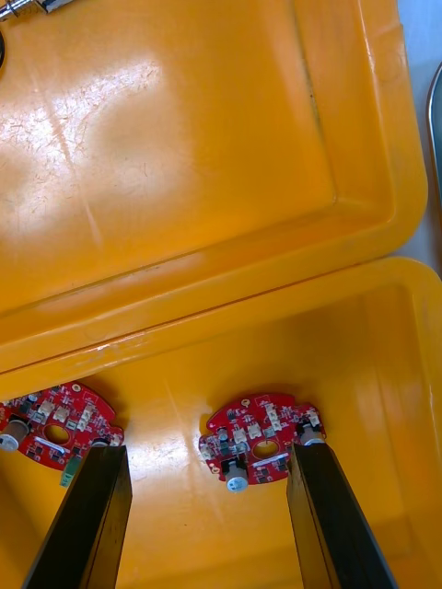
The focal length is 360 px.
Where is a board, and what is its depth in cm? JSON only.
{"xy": [263, 437], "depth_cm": 26.1}
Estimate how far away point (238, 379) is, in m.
0.262
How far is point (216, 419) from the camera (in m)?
0.254
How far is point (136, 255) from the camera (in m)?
0.237
